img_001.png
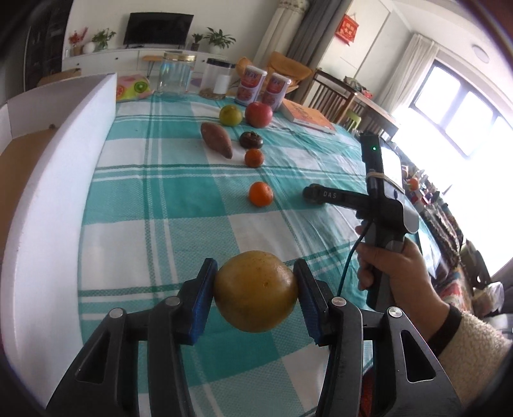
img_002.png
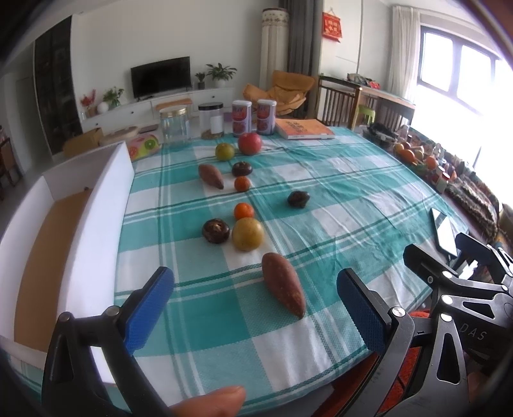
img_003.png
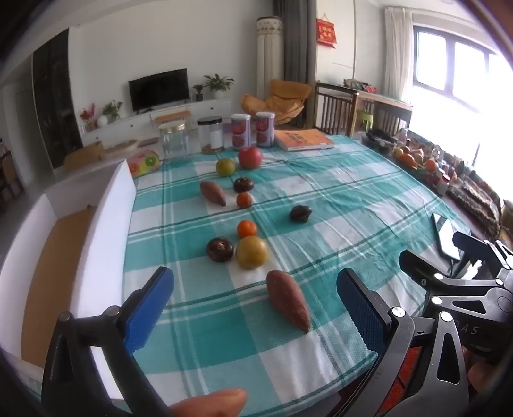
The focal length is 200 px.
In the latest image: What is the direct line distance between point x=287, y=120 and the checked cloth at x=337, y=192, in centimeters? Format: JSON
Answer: {"estimate_cm": 168.8}
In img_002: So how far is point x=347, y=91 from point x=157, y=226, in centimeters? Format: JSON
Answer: {"estimate_cm": 278.3}
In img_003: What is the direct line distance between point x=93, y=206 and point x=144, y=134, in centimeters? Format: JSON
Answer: {"estimate_cm": 249.0}
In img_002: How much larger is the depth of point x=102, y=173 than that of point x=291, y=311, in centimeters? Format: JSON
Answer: {"estimate_cm": 6.0}
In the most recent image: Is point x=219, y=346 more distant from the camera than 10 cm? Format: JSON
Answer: {"estimate": true}
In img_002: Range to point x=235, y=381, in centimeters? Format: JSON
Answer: {"estimate_cm": 15.7}
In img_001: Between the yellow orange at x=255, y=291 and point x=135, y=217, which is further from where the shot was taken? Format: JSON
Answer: {"estimate": "point x=135, y=217"}
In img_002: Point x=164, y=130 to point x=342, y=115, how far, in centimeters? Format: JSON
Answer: {"estimate_cm": 231.1}
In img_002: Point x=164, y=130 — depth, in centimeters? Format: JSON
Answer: {"estimate_cm": 53.5}
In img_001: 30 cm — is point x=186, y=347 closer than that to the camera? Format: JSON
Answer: {"estimate": true}
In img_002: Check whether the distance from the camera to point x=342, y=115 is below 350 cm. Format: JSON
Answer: {"estimate": true}
